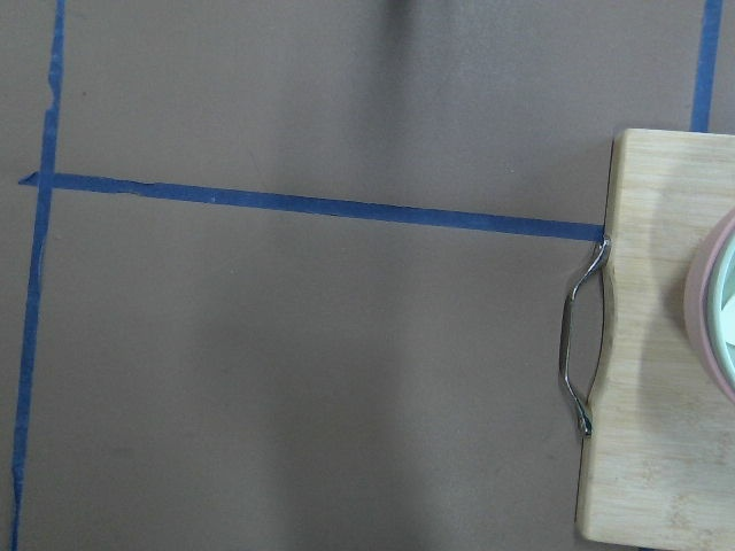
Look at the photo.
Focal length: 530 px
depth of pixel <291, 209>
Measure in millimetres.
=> 335 millimetres
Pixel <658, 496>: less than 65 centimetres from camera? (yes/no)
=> yes
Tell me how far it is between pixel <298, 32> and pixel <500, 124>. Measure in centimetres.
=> 14 centimetres
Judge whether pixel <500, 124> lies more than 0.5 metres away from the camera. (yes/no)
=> no
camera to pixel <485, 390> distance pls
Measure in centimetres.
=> 33 centimetres
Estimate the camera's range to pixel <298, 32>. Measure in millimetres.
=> 333 millimetres
